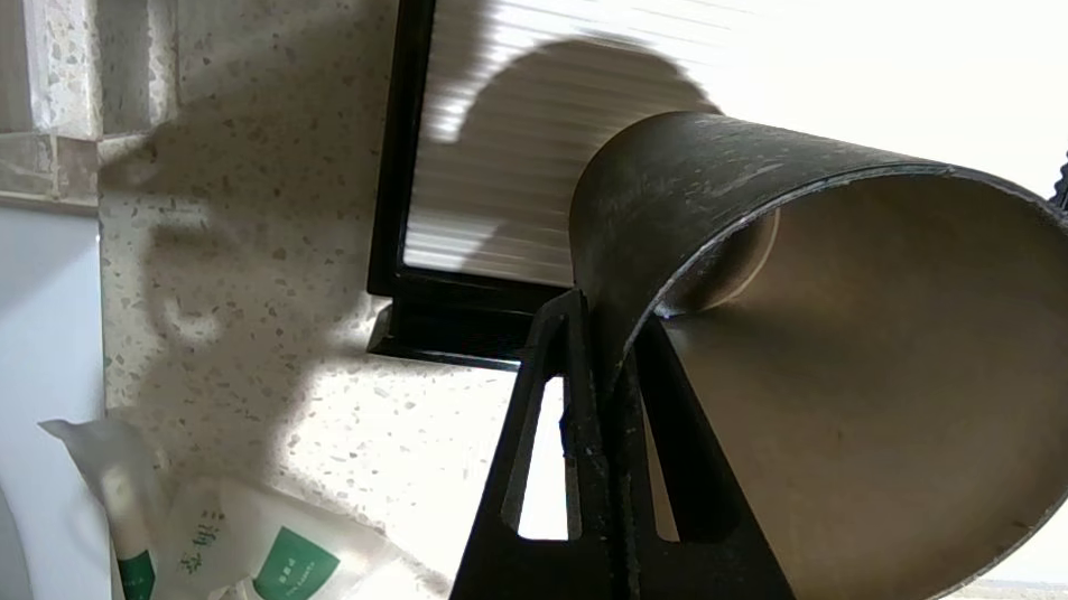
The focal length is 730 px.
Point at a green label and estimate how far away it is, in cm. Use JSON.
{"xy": [302, 564], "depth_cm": 28.3}
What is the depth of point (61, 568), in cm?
54.4
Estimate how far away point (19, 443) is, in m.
0.509
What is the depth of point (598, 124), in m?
0.208
